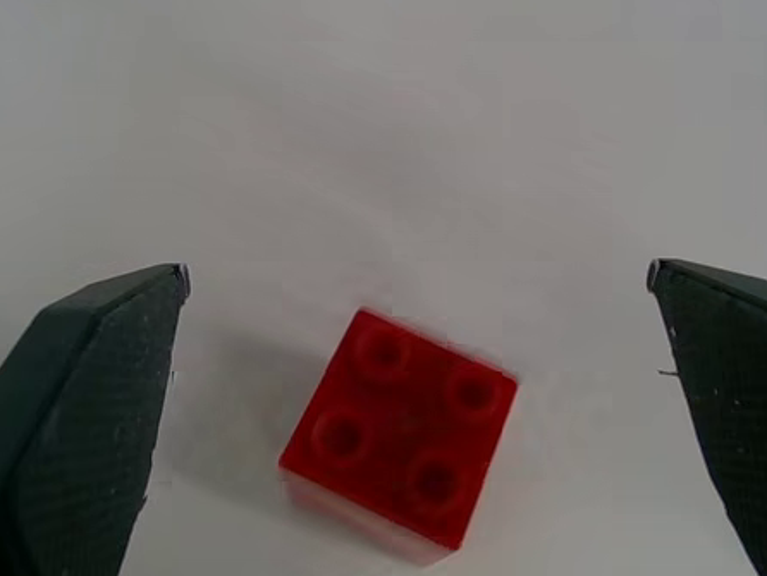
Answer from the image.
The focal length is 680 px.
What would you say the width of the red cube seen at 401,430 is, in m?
0.032 m

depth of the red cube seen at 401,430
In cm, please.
11.4 cm

